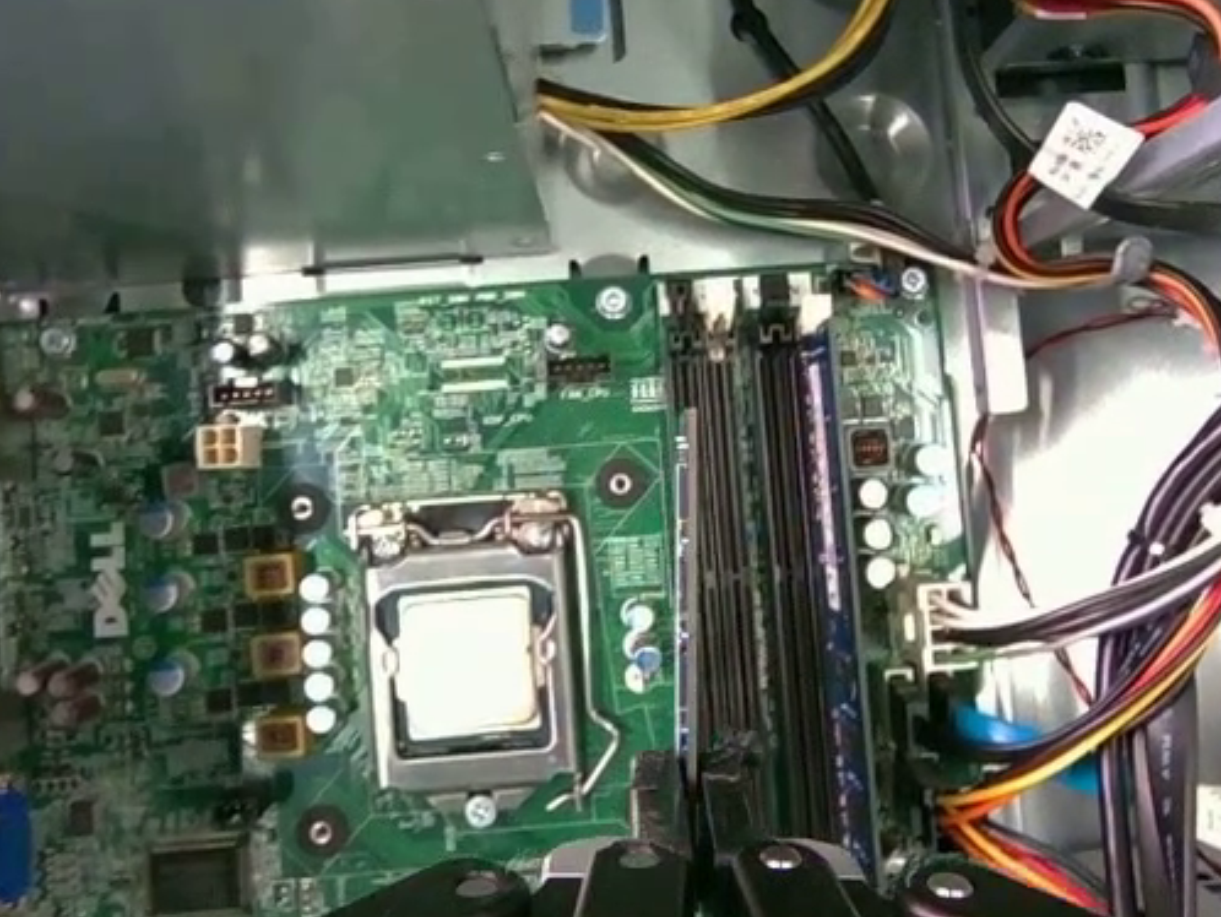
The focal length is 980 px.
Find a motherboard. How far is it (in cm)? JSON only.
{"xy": [327, 599], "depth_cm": 22.5}
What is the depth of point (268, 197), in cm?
18.1
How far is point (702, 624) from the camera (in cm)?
22.3
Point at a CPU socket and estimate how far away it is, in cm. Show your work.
Pixel: (474, 579)
Opposite edges: (463, 497), (493, 797)
Size in the image = √((493 − 463)² + (797 − 497)²) = 301 px
True size ≈ 6.9 cm
Depth = focal length × true size / size in the image = 980 × 6.9 / 301 = 22.5 cm
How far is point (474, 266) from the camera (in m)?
0.24
